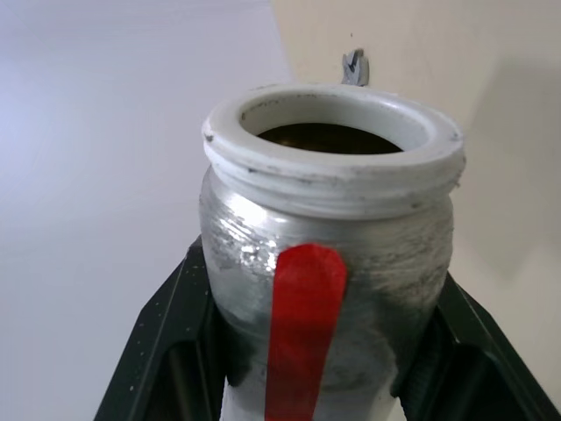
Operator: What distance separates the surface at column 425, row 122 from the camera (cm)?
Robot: Looks like 6.0 cm.
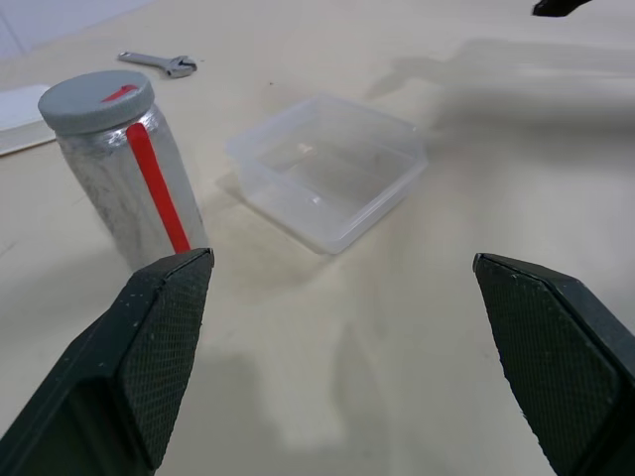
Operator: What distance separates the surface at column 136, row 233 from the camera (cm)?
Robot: Looks like 17.6 cm.
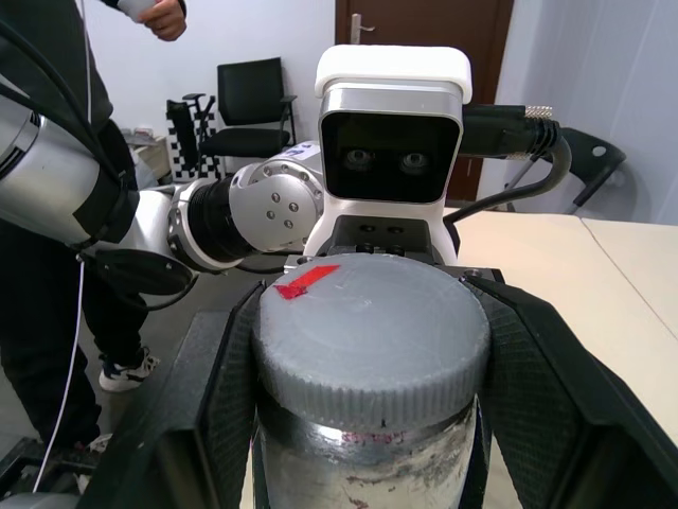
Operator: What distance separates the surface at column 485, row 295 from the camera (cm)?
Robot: Looks like 9.1 cm.
